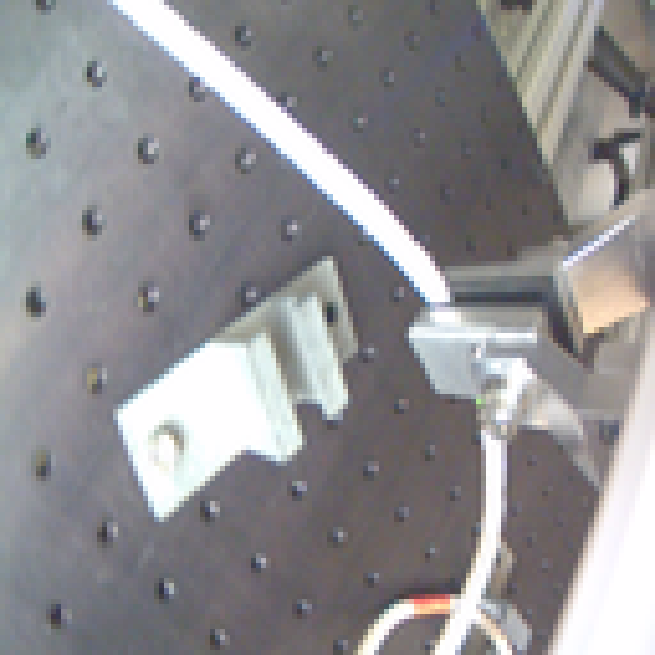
Along the camera's viewing axis, the point at 319,488 is 19.8 cm out.
The direct distance between the fixture at 243,396 and the point at 197,514 works out to 3.5 cm.
The camera is separated from the point at 565,166 by 58.4 cm.
The point at 514,570 lies at roughly 27.7 cm from the camera.
